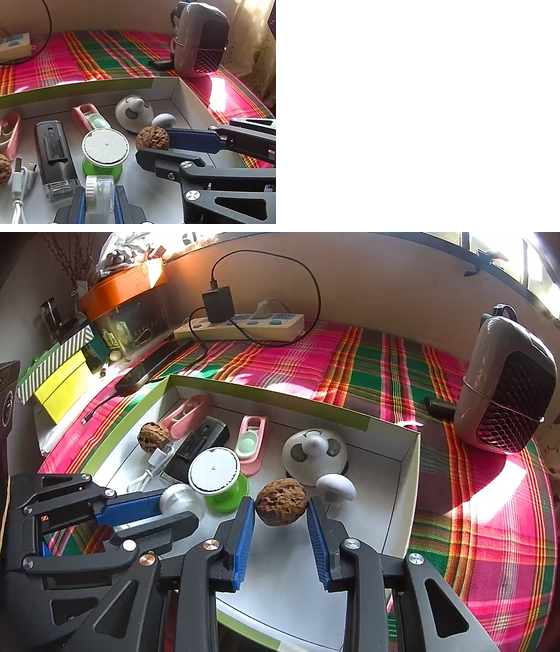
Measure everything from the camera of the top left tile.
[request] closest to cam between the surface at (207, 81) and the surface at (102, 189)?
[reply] surface at (102, 189)
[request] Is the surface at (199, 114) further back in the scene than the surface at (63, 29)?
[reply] No
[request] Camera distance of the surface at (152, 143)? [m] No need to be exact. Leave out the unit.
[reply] 0.14
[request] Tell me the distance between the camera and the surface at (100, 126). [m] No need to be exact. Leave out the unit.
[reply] 0.15
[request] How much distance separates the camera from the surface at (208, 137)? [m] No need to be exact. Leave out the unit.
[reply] 0.14
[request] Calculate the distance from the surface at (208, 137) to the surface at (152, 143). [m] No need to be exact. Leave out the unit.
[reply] 0.05
